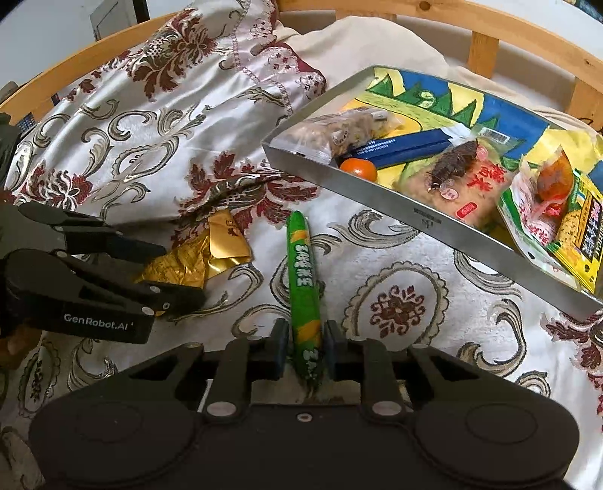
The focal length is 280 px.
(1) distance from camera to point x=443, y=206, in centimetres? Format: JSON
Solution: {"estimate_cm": 20}
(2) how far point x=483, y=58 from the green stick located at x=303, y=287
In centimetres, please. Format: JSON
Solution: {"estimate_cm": 46}
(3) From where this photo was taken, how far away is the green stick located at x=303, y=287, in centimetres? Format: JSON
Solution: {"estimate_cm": 17}
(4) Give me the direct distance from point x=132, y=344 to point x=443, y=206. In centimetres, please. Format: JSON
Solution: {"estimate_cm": 25}
